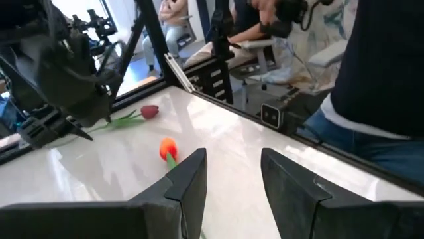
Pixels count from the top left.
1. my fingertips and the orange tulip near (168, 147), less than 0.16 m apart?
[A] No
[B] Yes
[A]
